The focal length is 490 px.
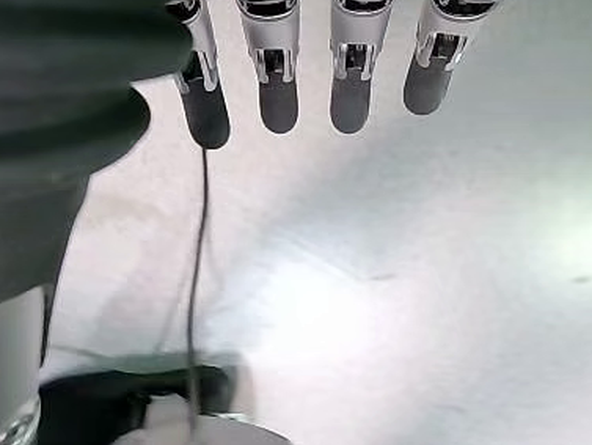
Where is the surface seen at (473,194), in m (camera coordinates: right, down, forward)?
(0.218, -0.035, 0.607)

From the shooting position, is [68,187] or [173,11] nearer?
[68,187]

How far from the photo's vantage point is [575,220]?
633 millimetres

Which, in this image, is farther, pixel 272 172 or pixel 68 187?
pixel 272 172

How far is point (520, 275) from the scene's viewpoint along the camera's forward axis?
1.999 ft

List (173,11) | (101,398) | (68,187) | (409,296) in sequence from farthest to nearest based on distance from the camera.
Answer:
(409,296) > (101,398) > (173,11) > (68,187)

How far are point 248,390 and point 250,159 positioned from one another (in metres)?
0.252

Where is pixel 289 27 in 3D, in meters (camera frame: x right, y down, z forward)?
(-0.002, -0.053, 0.137)

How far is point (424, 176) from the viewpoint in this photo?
0.597 m

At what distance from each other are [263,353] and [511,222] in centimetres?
34.3

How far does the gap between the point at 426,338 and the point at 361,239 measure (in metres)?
0.140

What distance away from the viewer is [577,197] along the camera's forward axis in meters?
0.637

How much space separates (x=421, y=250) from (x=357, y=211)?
0.301ft

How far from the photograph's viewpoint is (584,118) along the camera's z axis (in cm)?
65.1

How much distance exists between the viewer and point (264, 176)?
0.556 meters

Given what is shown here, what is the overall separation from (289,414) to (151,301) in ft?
0.633

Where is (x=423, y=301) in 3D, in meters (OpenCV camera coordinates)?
(0.150, 0.092, 0.580)

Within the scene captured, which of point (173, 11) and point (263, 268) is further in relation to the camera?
point (263, 268)

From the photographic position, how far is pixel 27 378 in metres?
0.070

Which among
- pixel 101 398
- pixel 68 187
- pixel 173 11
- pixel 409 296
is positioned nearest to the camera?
pixel 68 187

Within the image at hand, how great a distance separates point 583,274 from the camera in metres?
0.628

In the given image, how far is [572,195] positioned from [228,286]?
451 millimetres

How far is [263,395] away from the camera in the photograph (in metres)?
0.533
